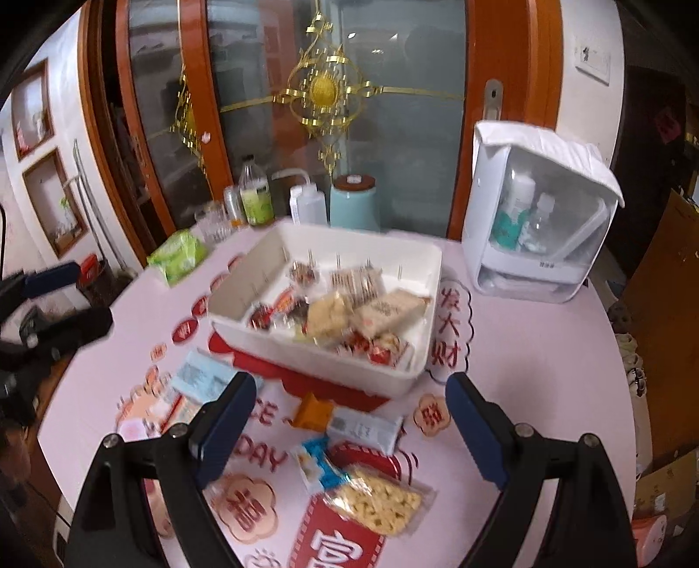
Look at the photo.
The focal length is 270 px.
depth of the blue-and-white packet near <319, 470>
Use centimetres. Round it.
Maybe 24 cm.
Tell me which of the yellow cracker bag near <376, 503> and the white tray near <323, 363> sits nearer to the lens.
The yellow cracker bag, it seems.
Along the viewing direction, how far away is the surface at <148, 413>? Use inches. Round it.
Roughly 12 in.
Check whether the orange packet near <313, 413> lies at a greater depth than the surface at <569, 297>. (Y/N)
N.
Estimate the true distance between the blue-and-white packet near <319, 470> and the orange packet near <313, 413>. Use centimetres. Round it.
About 8 cm.
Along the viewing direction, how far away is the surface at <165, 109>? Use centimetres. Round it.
Its depth is about 54 cm.
